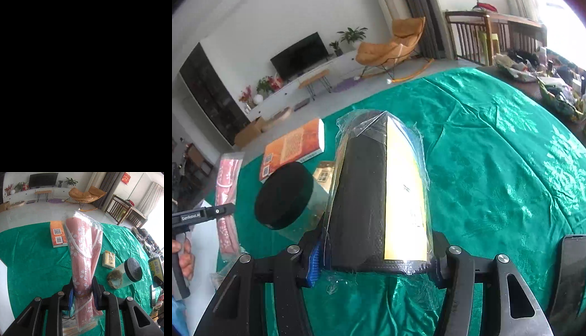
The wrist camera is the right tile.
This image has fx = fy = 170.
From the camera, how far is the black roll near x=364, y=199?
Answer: about 83 millimeters
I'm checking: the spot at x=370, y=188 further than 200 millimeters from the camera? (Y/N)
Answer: N
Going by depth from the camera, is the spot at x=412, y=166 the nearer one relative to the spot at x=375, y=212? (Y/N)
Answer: N
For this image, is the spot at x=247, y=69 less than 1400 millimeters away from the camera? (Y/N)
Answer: N
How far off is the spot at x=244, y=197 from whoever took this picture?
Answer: about 392 millimeters
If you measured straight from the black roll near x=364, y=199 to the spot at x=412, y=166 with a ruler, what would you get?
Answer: about 36 millimeters
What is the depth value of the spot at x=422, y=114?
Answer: about 362 millimeters
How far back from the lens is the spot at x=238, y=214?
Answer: about 356 millimeters
